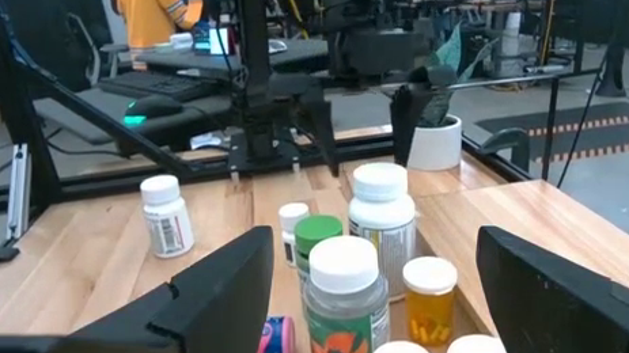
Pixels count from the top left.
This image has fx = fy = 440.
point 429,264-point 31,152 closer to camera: point 429,264
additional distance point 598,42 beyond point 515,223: 111 inches
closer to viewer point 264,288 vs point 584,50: point 264,288
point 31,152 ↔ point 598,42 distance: 151 inches
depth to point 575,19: 129 inches
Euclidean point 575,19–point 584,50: 15 inches
